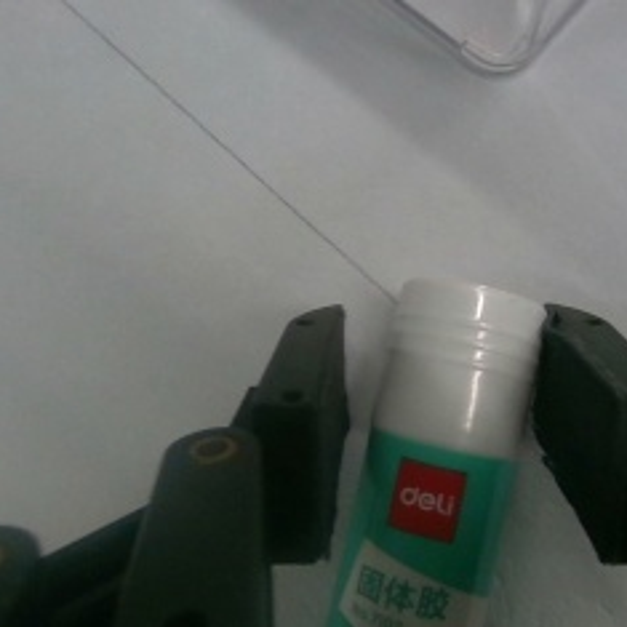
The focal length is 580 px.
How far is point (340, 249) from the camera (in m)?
0.119
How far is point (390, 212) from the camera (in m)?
0.119
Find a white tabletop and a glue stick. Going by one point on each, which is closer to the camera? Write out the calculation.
White tabletop: pixel (28, 201), depth ≈ 12.3 cm
Glue stick: pixel (446, 452), depth ≈ 8.7 cm
Depths: 8.7 < 12.3
Closer to the camera: glue stick
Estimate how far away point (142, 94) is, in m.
0.125
